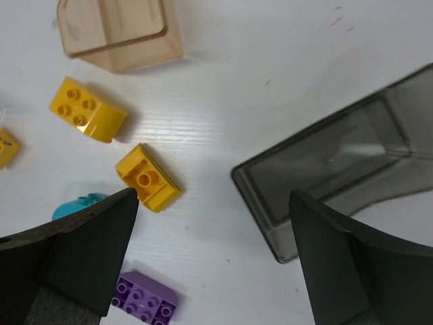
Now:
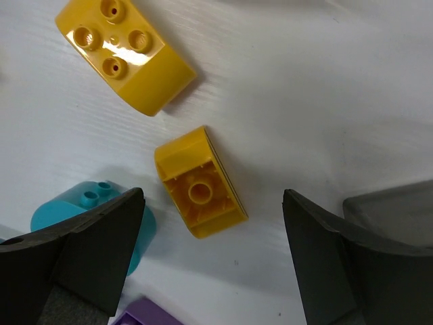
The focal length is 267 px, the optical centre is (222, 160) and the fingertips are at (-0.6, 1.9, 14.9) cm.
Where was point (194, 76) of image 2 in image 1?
[124, 115]
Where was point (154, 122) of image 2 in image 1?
[113, 148]
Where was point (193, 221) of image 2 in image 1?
[145, 198]
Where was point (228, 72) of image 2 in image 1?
[149, 110]
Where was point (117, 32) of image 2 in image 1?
[76, 104]
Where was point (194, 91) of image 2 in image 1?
[131, 125]
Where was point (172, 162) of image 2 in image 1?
[124, 166]
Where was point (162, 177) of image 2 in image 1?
[120, 176]
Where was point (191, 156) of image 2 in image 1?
[134, 160]
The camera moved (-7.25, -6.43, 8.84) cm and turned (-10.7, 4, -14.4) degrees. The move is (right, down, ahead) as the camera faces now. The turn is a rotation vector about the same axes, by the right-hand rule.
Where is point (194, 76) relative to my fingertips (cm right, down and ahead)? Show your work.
In image 1: (124, 115)
Lens distortion: small
Corrected for the turn = (124, 115) rotated by (10.7, -4, 14.4) degrees = (118, 32)
Disparity in x = 118 - 194 = -76 px
Pixels from centre = 118 - 222 = -104 px
Depth = (focal length * move right - pixels from centre * move ahead) / disparity = (267 * (-7.25) - (-104) * 8.84) / (-76) = (-1935.75 - (-919.36)) / (-76) = -1016.39 / (-76) = 13.4 cm
Right of the camera = (x - centre x) * depth / focal length = (194 - 222) * 13.4 / 267 = -1.4 cm
Down from the camera = (y - centre y) * depth / focal length = (76 - 160) * 13.4 / 267 = -4.2 cm
Offset = (right, down, depth) - fingertips = (-1.4, -4.2, 13.4) - (-0.6, 1.9, 14.9) = (-0.8, -6.1, -1.5) cm
Between the fingers? no
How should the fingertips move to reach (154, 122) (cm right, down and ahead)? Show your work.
In image 1: (113, 148)
Lens distortion: small
Corrected for the turn = (113, 148) rotated by (10.7, -4, 14.4) degrees = (100, 65)
Disparity in y = 65 - 122 = -57 px
Pixels from centre = 65 - 160 = -95 px
Depth = (focal length * move down - pixels from centre * move ahead) / disparity = (267 * (-6.43) - (-95) * 8.84) / (-57) = (-1716.81 - (-839.8)) / (-57) = -877.01 / (-57) = 15.4 cm
Right of the camera = (x - centre x) * depth / focal length = (154 - 222) * 15.4 / 267 = -3.9 cm
Down from the camera = (y - centre y) * depth / focal length = (122 - 160) * 15.4 / 267 = -2.2 cm
Offset = (right, down, depth) - fingertips = (-3.9, -2.2, 15.4) - (-0.6, 1.9, 14.9) = (-3.3, -4.1, 0.5) cm
Between the fingers? no
